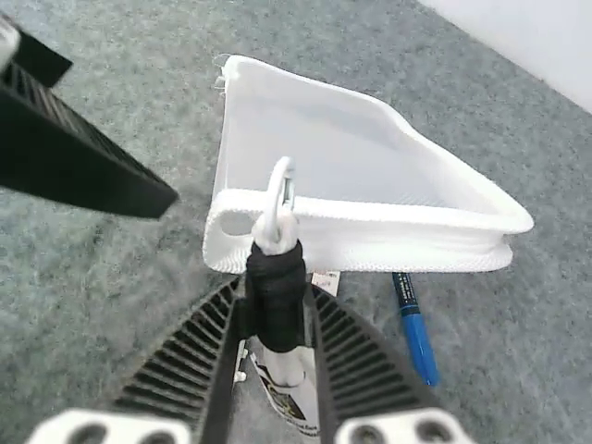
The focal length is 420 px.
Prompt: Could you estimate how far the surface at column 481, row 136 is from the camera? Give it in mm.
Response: 348 millimeters

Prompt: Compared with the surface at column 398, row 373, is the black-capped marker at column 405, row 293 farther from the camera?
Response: Yes

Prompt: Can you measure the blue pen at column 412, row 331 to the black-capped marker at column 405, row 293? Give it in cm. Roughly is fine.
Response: 2 centimeters

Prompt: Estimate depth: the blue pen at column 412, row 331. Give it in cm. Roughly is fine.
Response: 25 centimeters

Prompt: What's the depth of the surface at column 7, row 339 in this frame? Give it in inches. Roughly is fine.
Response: 9 inches

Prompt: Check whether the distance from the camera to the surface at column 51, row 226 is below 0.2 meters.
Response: No

